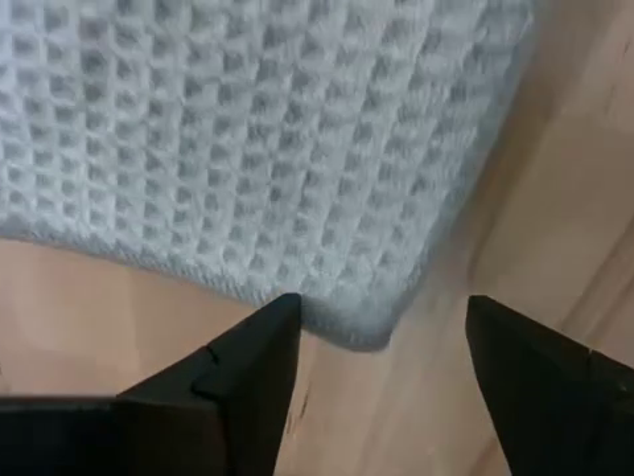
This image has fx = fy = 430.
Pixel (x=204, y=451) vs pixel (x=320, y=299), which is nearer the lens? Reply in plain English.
It's pixel (x=204, y=451).
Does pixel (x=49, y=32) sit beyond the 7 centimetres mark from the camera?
Yes.
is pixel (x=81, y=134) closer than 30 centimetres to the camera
Yes.
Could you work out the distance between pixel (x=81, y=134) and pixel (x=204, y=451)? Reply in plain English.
About 9.1 centimetres apart.
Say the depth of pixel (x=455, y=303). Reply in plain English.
11.9 centimetres, roughly.
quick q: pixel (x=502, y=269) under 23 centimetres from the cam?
Yes.
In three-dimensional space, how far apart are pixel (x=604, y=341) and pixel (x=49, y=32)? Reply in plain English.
Close to 16.3 centimetres.
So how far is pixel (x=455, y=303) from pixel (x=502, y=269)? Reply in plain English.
About 1.7 centimetres.
